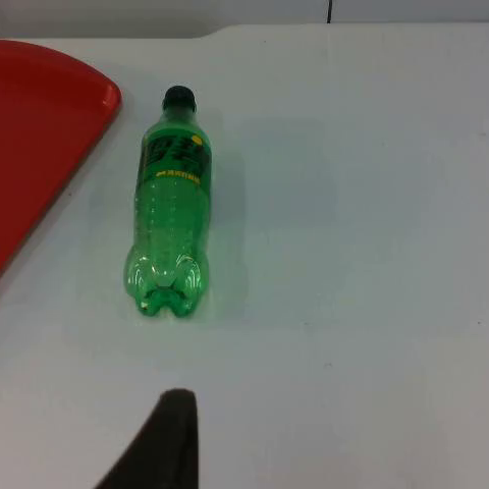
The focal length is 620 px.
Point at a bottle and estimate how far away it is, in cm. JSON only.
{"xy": [167, 272], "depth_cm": 44.0}
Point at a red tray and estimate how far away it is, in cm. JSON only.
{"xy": [2, 117], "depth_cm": 62.6}
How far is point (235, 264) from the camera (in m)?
0.500
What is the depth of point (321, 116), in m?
0.617
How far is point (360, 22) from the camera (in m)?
0.723
